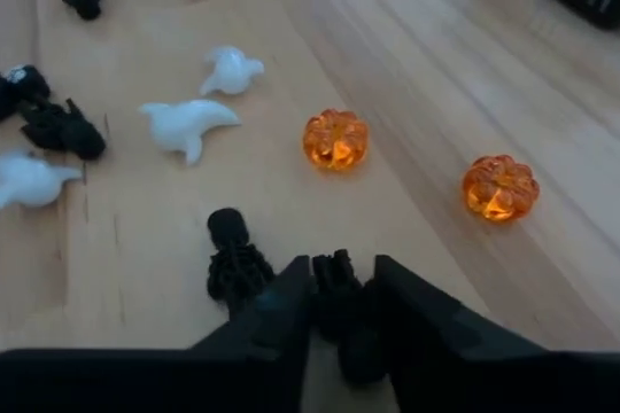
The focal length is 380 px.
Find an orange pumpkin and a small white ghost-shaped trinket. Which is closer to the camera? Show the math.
Orange pumpkin: at (501, 188), depth ≈ 11.9 cm
Small white ghost-shaped trinket: at (235, 68), depth ≈ 14.6 cm
Compare the depths: 11.9 < 14.6
Closer: orange pumpkin
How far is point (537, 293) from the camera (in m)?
0.112
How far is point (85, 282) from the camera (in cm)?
11.1
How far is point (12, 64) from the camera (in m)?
0.159
